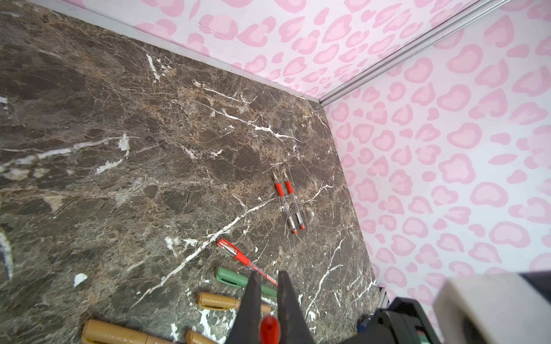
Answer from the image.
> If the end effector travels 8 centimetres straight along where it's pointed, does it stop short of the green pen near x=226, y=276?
yes
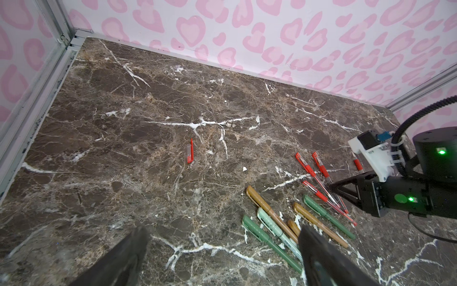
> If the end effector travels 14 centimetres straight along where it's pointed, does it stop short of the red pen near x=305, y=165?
yes
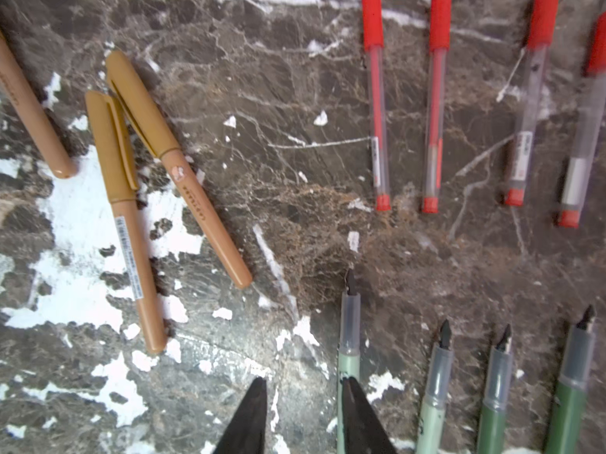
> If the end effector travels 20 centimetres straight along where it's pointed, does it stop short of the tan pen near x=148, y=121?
no
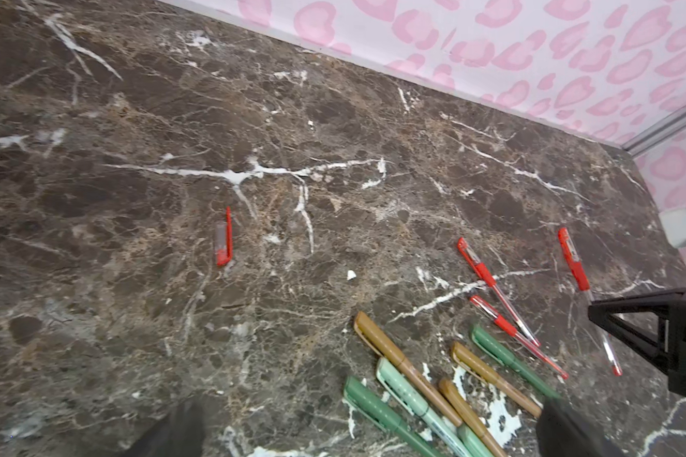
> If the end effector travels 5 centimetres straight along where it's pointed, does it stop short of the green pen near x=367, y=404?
yes
